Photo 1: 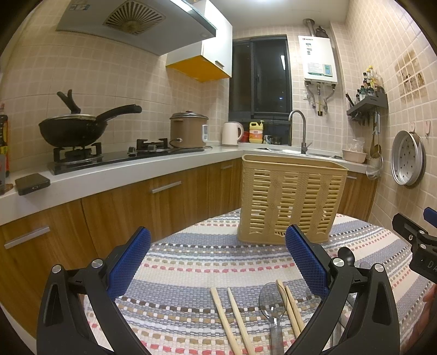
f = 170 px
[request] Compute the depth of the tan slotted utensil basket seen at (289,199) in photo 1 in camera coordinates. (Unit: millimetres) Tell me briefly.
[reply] I'd estimate 251 mm.
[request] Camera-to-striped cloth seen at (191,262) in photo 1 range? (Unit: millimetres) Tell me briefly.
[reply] About 237 mm.
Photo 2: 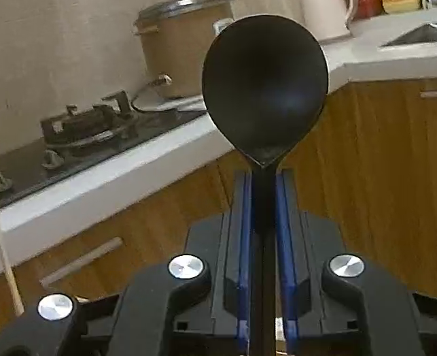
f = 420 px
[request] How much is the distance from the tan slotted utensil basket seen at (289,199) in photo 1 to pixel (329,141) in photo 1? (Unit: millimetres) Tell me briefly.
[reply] Best guess: 1519 mm.
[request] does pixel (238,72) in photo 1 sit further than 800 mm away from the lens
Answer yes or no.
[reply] yes
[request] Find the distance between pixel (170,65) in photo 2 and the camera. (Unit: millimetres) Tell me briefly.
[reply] Looks like 1023 mm.
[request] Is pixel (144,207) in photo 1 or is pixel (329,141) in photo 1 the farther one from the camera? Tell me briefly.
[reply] pixel (329,141) in photo 1
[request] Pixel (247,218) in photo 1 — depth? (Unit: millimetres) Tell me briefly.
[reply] Approximately 279 mm.
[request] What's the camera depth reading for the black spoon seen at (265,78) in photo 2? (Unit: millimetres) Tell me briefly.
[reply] It's 120 mm away.
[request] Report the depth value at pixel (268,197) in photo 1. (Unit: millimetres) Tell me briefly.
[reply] Pixel (268,197) in photo 1 sits about 258 mm away.
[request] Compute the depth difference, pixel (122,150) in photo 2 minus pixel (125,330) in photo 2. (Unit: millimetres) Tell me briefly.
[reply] 639 mm farther.
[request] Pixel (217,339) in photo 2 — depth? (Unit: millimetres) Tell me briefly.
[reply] It's roughly 74 mm from the lens.
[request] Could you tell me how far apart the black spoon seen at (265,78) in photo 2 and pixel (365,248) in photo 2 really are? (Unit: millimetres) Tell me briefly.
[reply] Close to 1099 mm.
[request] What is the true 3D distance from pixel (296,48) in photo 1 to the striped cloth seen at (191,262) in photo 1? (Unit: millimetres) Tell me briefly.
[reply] My estimate is 2029 mm.
